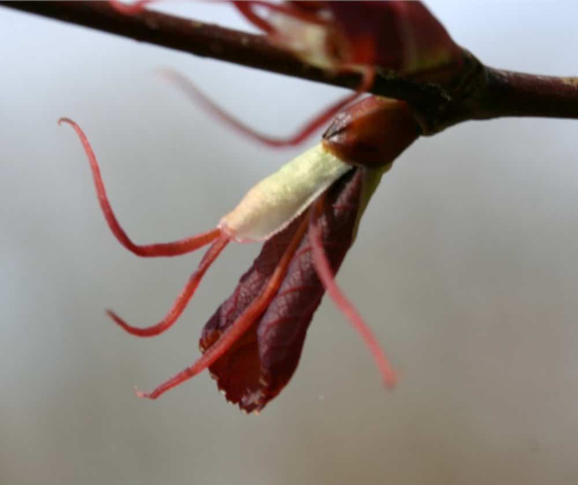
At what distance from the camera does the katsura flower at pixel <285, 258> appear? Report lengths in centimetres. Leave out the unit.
3.3
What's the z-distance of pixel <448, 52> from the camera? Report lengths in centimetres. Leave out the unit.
2.8
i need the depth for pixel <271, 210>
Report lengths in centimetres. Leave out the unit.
3.2
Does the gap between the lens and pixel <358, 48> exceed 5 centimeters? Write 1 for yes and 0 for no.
0
